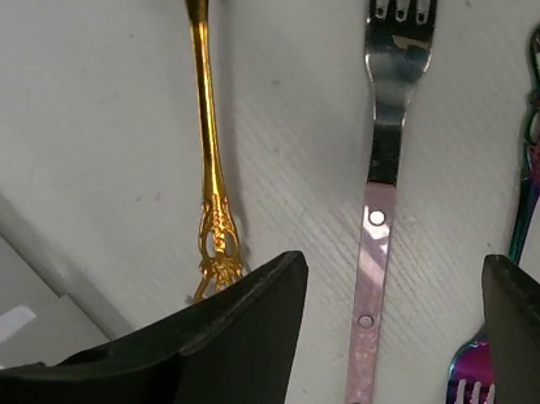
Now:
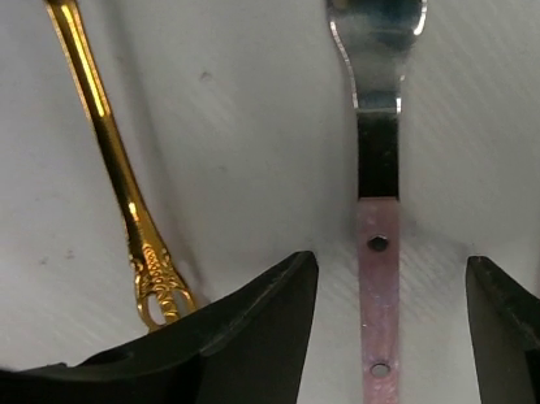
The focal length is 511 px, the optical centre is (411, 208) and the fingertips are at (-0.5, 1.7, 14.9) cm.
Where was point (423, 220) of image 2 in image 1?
[413, 206]
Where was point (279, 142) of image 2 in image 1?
[317, 134]
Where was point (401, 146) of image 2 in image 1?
[402, 148]
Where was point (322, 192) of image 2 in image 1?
[342, 176]
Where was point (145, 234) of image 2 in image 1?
[215, 184]
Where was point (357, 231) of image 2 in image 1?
[362, 208]
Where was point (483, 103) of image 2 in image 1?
[465, 126]
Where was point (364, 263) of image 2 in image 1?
[364, 234]
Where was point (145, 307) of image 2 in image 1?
[203, 241]
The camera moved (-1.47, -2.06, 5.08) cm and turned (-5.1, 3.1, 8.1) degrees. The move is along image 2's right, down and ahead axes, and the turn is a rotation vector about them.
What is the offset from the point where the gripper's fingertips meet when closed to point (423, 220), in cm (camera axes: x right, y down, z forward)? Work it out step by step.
Match in image 1: (413, 206)
Lens distortion: small
With the camera's turn undone = (413, 206) rotated by (5.1, -3.1, -8.1) degrees = (382, 162)
Disparity in y = 162 - 220 = -58 px
Pixels from centre = 162 - 208 = -46 px
Depth = (focal length × move down - pixels from centre × move ahead) / disparity = (511 × (-2.06) - (-46) × 5.08) / (-58) = (-1052.66 - (-233.68)) / (-58) = -818.98 / (-58) = 14.1 cm
Right of the camera = (x - centre x) × depth / focal length = (423 - 411) × 14.1 / 511 = 0.3 cm
Down from the camera = (y - centre y) × depth / focal length = (220 - 208) × 14.1 / 511 = 0.3 cm
From the fingertips = (right, down, depth) - fingertips = (0.3, 0.3, 14.1) - (-0.5, 1.7, 14.9) = (0.8, -1.4, -0.8) cm
Is that point where the fingertips would close? maybe
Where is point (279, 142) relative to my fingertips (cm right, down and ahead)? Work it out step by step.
Match in image 1: (317, 134)
Lens distortion: small
With the camera's turn undone = (317, 134) rotated by (5.1, -3.1, -8.1) degrees = (273, 102)
Disparity in y = 102 - 142 = -40 px
Pixels from centre = 102 - 208 = -106 px
Depth = (focal length × move down - pixels from centre × move ahead) / disparity = (511 × (-2.06) - (-106) × 5.08) / (-40) = (-1052.66 - (-538.48)) / (-40) = -514.18 / (-40) = 12.9 cm
Right of the camera = (x - centre x) × depth / focal length = (279 - 411) × 12.9 / 511 = -3.3 cm
Down from the camera = (y - centre y) × depth / focal length = (142 - 208) × 12.9 / 511 = -1.7 cm
From the fingertips = (right, down, depth) - fingertips = (-3.3, -1.7, 12.9) - (-0.5, 1.7, 14.9) = (-2.8, -3.4, -2.0) cm
Is that point where the fingertips would close? no
